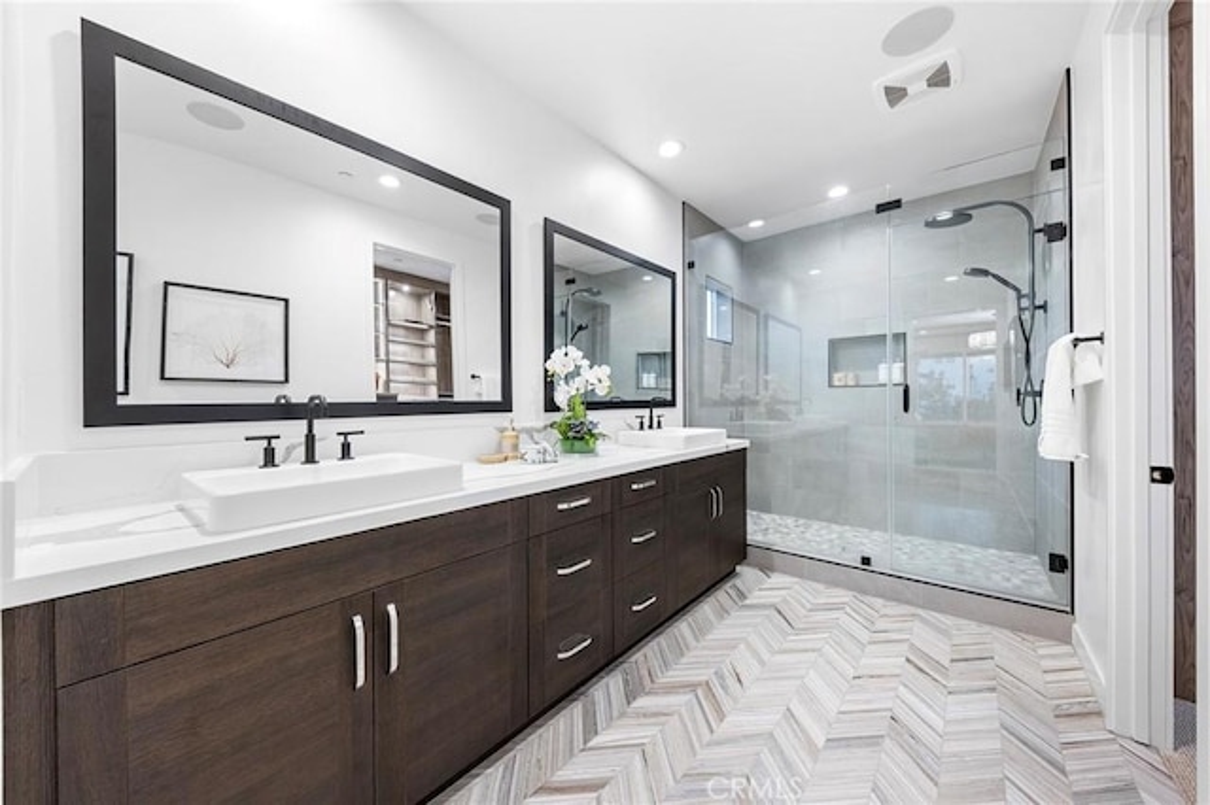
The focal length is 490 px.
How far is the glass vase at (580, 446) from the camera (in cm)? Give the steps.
Edges: (559, 446), (598, 446)
True span ≈ 17.3 cm
Span in pixels = 598 - 559 = 39 px
Distance = focal length × true span / span in pixels = 490 × 17.3 / 39 = 217.4 cm
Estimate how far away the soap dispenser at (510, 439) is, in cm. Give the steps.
Edges: (510, 418), (510, 461)
True span ≈ 17.8 cm
Span in pixels = 461 - 418 = 43 px
Distance = focal length × true span / span in pixels = 490 × 17.8 / 43 = 202.8 cm
